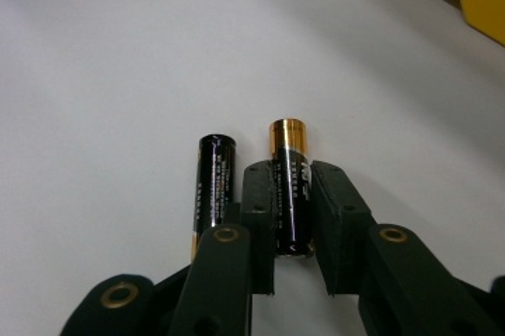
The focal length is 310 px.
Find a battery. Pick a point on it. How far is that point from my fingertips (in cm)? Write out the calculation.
Where the fingertips would meet: pixel (288, 185), depth ~ 11.2 cm
Battery: pixel (291, 168), depth ~ 9.0 cm
Ahead = object depth - fingertip depth = 9.0 - 11.2 = -2.2 cm
Right of the fingertips ~ -0.1 cm
Down from the fingertips ~ -0.6 cm
Straight-line distance = sqrt(ahead**2 + right**2 + down**2) = sqrt((-2.2)**2 + (-0.1)**2 + (-0.6)**2) = 2.3 cm
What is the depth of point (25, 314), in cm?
10.3
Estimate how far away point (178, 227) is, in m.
0.111
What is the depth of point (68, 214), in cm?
11.5
